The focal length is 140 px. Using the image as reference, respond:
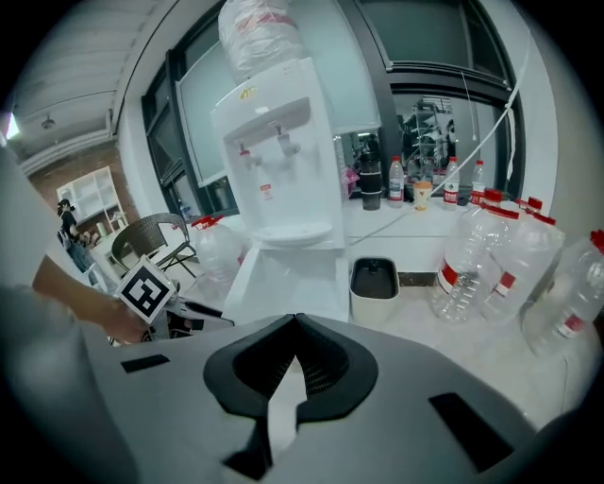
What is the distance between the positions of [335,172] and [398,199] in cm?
46.4

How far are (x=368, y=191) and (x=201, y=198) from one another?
1.523 m

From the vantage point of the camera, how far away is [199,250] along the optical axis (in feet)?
2.309

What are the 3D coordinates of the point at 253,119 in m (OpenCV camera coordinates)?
(-0.108, -0.279, 0.257)

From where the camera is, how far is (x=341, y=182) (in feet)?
0.982

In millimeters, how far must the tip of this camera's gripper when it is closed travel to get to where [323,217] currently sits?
276

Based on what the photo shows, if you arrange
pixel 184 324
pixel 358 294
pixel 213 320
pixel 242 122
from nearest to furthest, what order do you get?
1. pixel 184 324
2. pixel 213 320
3. pixel 242 122
4. pixel 358 294

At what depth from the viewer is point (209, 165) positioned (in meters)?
1.112

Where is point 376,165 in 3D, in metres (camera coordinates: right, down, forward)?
(0.320, -0.323, 0.522)

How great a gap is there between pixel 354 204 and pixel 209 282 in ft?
3.916

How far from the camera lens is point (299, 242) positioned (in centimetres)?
36.4

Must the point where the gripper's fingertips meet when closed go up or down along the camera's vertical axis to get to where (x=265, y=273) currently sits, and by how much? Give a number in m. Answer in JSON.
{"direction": "down", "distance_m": 0.065}

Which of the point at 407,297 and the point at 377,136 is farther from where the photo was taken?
the point at 377,136

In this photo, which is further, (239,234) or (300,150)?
(239,234)

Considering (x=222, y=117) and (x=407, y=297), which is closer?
(x=222, y=117)

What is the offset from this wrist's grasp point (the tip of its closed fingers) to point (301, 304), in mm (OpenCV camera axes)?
(10, 245, 538)

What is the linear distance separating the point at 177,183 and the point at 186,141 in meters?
0.708

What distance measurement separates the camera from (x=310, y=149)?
0.933 ft

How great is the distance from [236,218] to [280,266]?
75.3 cm

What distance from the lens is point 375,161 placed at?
0.516 m

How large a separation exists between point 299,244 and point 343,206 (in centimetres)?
14.5

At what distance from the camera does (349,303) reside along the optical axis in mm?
513

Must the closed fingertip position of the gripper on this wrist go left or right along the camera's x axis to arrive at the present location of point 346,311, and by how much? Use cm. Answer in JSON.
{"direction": "right", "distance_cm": 19.1}

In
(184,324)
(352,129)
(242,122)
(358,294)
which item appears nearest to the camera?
(184,324)

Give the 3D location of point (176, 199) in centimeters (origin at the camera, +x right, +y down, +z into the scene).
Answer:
(-179.1, -60.5, 161.6)

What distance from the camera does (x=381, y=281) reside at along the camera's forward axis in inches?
21.35

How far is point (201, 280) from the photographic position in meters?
1.076
